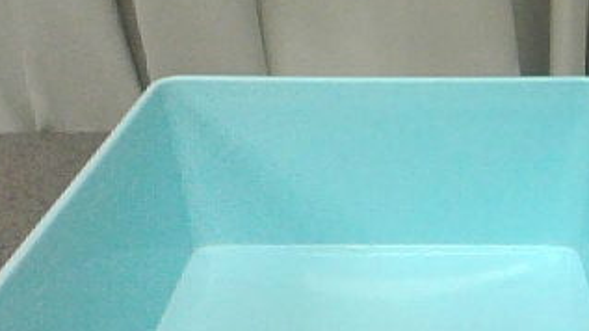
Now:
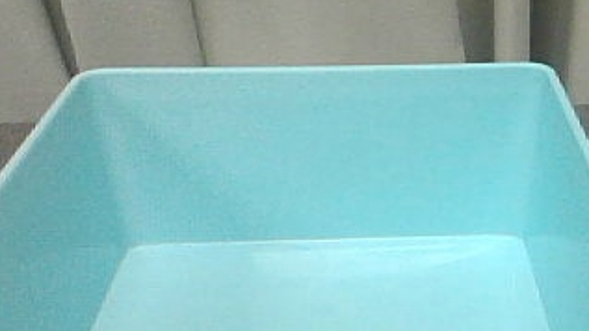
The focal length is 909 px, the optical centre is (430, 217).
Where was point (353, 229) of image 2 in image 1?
[410, 237]
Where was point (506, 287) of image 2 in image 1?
[560, 295]
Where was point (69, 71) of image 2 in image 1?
[142, 83]
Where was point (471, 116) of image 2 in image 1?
[528, 127]
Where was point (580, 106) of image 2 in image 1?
out of view
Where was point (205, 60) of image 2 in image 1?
[270, 71]
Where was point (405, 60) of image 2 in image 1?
[463, 78]
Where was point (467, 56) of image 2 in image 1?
[523, 71]
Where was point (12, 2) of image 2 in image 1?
[90, 17]
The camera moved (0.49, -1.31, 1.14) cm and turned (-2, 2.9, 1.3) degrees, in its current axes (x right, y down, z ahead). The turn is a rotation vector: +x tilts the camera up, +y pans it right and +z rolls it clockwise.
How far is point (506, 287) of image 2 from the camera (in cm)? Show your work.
Same point in image 1: (560, 295)
Lens distortion: small
Corrected for the turn = (560, 295) rotated by (2, -2.9, -1.3) degrees = (514, 260)
Shift in y = 260 - 287 = -27 px
Pixels from centre = 260 - 217 = 43 px
Depth = (focal length · move down - pixels from centre · move ahead) / shift = (909 · (-1.31) - 43 · 1.14) / (-27) = (-1190.79 - 49.02) / (-27) = -1239.81 / (-27) = 45.9 cm
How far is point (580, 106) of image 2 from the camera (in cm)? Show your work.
Same point in image 1: out of view, so can't triangulate
Depth ≈ 68.1 cm
